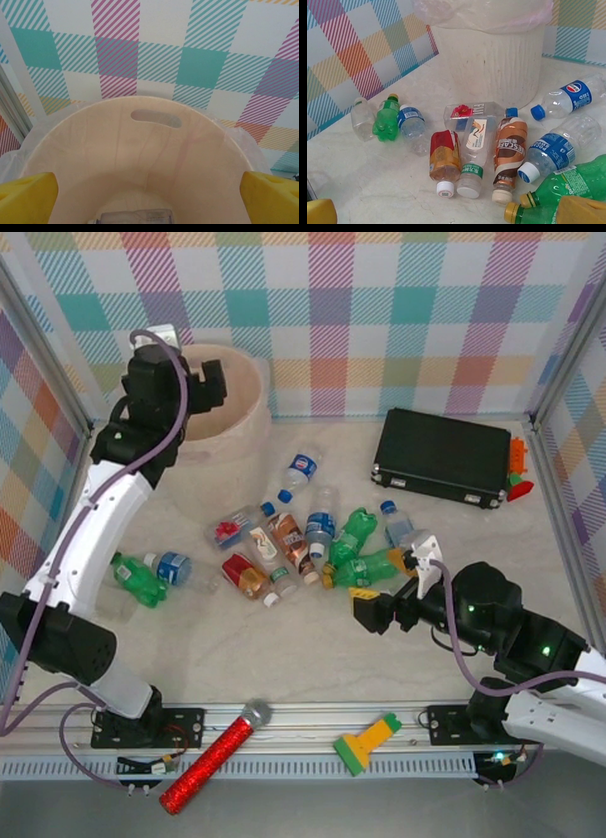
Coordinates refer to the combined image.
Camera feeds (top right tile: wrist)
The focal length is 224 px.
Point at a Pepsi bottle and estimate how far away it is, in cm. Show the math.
Pixel: (572, 97)
Edge pixels: (563, 86), (574, 110)
Apparent size = √((574 - 563)² + (110 - 86)²) = 26 px
True size ≈ 5.7 cm
Depth = focal length · true size / apparent size = 224 · 5.7 / 26 = 49.1 cm
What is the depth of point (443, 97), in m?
0.647
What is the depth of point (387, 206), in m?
0.430
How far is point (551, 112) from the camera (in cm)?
47.4
